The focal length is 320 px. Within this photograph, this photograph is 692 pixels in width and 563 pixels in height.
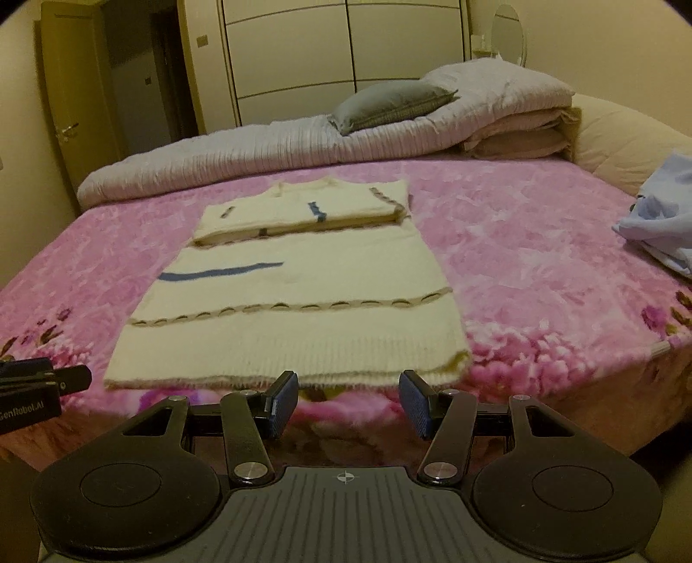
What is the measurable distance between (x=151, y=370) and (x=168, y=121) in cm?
293.3

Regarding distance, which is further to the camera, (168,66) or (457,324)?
(168,66)

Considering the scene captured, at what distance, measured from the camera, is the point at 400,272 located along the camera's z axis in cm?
45.2

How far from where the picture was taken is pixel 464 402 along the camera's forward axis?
8.6 cm

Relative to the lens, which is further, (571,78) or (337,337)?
(571,78)

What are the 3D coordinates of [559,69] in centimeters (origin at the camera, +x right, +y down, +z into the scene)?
(110.3, -116.5, 102.1)

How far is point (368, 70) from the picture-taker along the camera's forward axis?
1.75 m

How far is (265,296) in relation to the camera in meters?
0.44

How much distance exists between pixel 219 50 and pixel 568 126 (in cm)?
204.7

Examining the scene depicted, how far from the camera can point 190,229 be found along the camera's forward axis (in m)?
0.71

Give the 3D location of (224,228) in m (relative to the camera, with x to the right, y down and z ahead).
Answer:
(-0.230, -0.146, 0.614)

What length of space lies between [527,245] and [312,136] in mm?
727

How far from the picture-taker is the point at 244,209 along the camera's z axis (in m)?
0.69

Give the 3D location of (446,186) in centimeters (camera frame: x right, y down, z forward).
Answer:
(26.4, -28.7, 74.5)

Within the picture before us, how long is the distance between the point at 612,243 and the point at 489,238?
0.30 meters

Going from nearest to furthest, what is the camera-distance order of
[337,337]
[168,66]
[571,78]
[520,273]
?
[337,337], [520,273], [571,78], [168,66]

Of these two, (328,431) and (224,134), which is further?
(224,134)

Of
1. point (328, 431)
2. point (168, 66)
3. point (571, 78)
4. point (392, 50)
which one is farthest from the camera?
point (168, 66)

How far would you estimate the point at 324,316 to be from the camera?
39.3 cm

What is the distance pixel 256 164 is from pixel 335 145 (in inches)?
9.97

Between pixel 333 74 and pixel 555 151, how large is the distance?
5.077 feet

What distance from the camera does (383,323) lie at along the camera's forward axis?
0.37 metres

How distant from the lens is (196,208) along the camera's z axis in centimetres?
81.3
